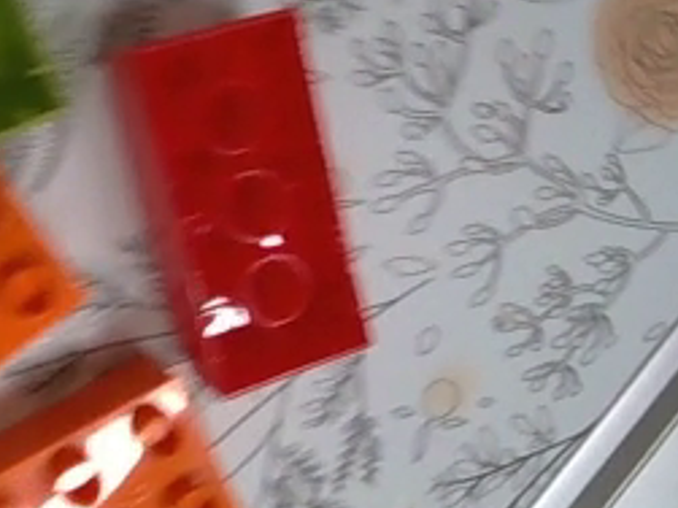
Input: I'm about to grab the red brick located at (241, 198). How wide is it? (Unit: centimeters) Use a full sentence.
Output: Width-wise, the red brick located at (241, 198) comes in at 3.5 centimeters.
